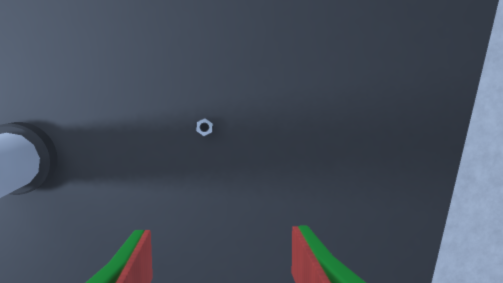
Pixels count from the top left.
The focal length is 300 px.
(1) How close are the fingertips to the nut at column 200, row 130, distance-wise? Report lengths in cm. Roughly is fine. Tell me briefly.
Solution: It's 26 centimeters.
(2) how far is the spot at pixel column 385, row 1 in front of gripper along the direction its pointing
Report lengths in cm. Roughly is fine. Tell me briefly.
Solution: 26 centimeters forward.
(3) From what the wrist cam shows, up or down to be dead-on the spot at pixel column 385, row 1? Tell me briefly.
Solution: Up, toward the spot at pixel column 385, row 1.
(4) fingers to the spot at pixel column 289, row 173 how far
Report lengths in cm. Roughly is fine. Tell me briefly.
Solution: Around 29 centimeters to the spot at pixel column 289, row 173.
